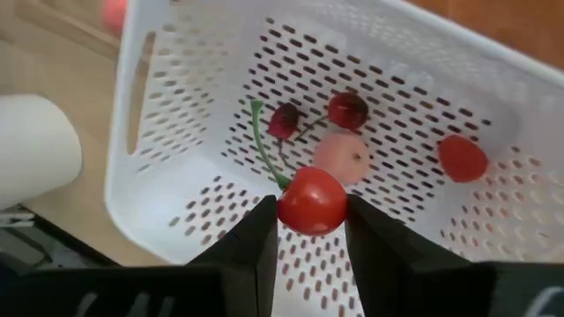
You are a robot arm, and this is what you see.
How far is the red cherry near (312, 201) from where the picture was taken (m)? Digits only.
0.095

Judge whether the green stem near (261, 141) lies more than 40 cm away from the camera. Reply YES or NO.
NO

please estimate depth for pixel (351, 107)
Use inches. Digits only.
6.5

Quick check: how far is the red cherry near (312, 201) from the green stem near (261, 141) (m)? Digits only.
0.115

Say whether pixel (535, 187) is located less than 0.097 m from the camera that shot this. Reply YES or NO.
NO

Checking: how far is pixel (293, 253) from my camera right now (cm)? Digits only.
18.5

